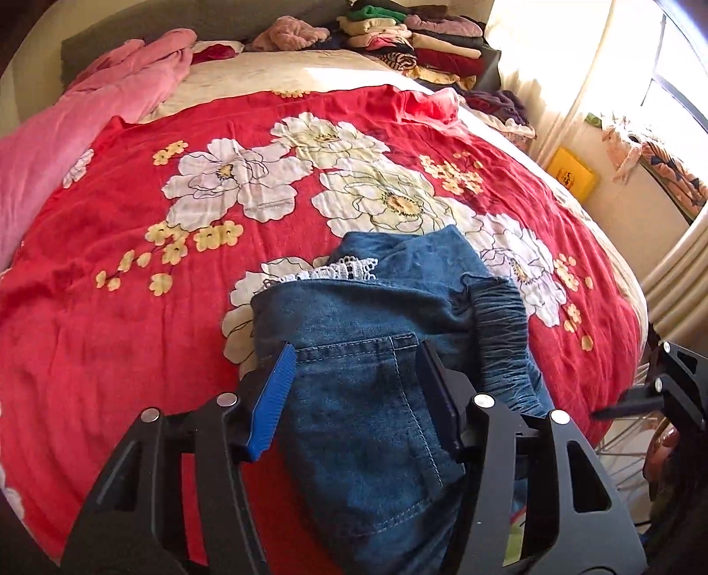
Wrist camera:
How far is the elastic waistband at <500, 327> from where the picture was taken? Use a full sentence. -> Along the camera's viewing axis, the elastic waistband at <500, 327> is 12.9 centimetres out.
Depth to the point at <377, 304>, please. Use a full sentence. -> The point at <377, 304> has a depth from the camera of 14.6 centimetres.
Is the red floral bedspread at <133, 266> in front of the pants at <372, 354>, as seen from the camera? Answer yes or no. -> no
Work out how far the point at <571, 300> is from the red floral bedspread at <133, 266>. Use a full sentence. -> As the crow flies, the point at <571, 300> to the red floral bedspread at <133, 266> is 44.1 centimetres.
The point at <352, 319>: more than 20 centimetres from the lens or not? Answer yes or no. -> no
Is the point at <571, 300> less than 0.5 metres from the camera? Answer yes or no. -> yes
